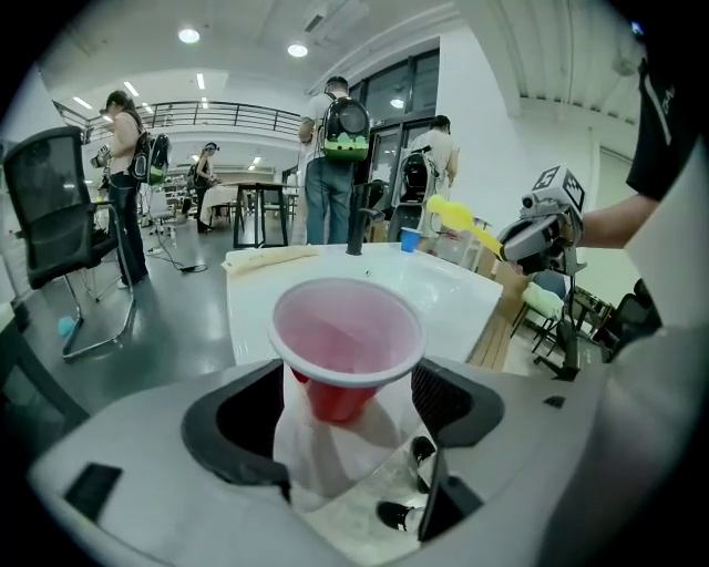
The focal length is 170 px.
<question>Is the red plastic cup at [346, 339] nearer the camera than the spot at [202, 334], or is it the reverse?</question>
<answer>the red plastic cup at [346, 339]</answer>
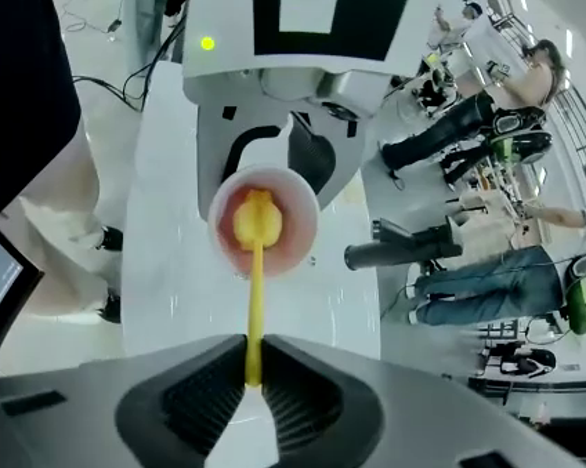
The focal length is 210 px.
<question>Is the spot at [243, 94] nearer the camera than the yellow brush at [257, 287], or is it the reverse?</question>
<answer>the spot at [243, 94]</answer>
